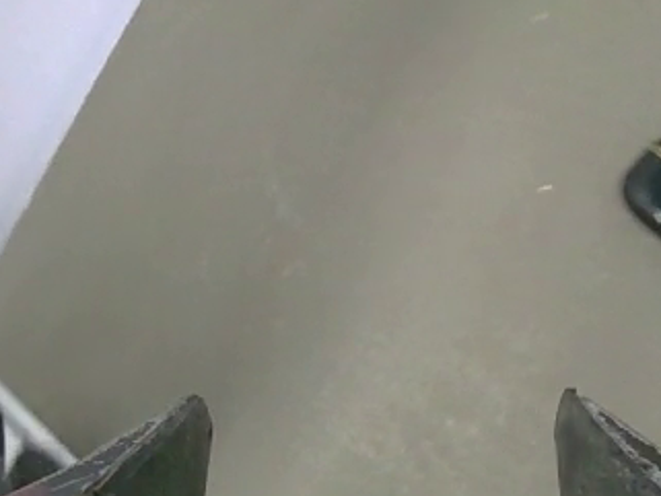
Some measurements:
> How much distance separates the camera from point 367,194? In inches, please. Write numbers in words.
Nineteen inches
> Would you say the table at pixel 425,256 or point 188,153 is farther from the camera?
Point 188,153
> Estimate how far from the lens point 301,293 is. In inches, please. Write numbers in words.
Nineteen inches
> Tell me the distance from the viewpoint to point 410,196. In inches, please. Write numbers in words.
Eighteen inches
> What is the direct line distance between point 188,153 and point 410,196? In inches, please. Write numbers in words.
Eight inches
